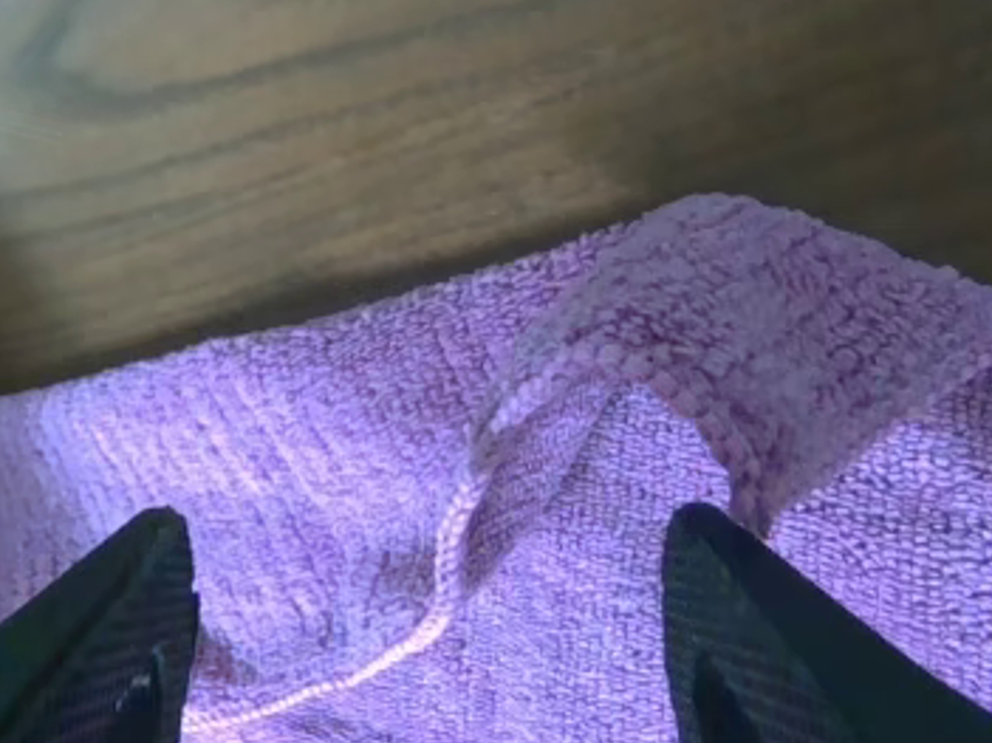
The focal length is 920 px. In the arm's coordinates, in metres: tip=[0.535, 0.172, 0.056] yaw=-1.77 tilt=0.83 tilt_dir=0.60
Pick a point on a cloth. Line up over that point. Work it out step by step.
Cloth: at (428, 459)
Going straight down, the gripper lands at: (642, 509)
Error right in the image ≈ -0.037 m
Error up in the image ≈ 0.006 m
Image right, in the arm's axes = (cos(yaw), sin(yaw)) = (cos(-1.77), sin(-1.77)) = (-0.198, -0.980)
Image up, in the arm's axes = (-sin(yaw), cos(yaw)) = (0.980, -0.198)
Move = error right × image right + error up × image up = -0.037 × (-0.198, -0.980) + 0.006 × (0.980, -0.198) = (0.013, 0.035) m
Goal = tip + move = (0.535, 0.172) + (0.013, 0.035) = (0.548, 0.207) m
Length of the move = √(0.013² + 0.035²) = 0.037 m
Already lined up (within 0.02 m)? 0.037 ≥ 0.02, so no
